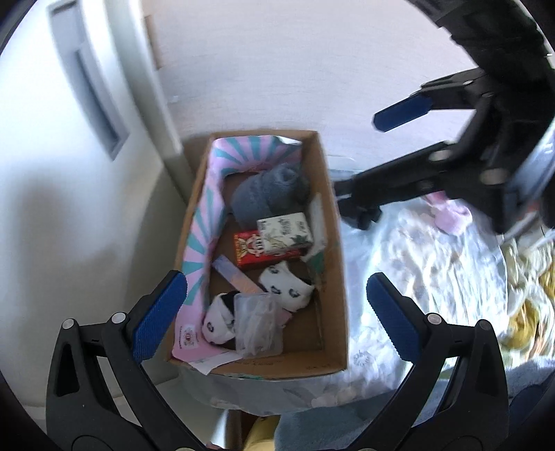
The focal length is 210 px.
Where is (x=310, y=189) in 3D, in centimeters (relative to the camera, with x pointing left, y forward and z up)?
(-5.0, 30.9, 5.0)

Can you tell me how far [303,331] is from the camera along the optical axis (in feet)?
0.850

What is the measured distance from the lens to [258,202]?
290 mm

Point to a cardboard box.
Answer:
[333,243]

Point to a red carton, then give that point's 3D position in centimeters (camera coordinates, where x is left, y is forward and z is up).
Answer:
(248, 250), at (3.6, 27.4, -3.5)

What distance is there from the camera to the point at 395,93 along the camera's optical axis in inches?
10.79

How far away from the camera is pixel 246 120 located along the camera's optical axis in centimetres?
32.9

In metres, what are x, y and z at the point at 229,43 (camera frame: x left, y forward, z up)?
(0.063, 0.207, 0.244)

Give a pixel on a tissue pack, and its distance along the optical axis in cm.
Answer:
[285,231], 26.6 cm

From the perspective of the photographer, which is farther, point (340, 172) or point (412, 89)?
point (340, 172)

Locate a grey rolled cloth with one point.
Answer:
(267, 192)

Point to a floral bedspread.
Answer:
(434, 263)

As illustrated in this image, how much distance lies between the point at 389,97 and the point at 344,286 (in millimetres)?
318

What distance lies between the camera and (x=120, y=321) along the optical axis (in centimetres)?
6.3

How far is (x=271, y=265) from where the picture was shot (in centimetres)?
28.5

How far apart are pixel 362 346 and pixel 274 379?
5.89 inches

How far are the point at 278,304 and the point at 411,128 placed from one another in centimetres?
42.2

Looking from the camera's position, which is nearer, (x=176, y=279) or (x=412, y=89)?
(x=176, y=279)

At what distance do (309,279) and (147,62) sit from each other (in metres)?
0.389

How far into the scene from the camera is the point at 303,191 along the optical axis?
0.998 feet

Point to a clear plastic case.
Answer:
(258, 324)

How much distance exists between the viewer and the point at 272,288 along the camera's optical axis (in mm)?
263
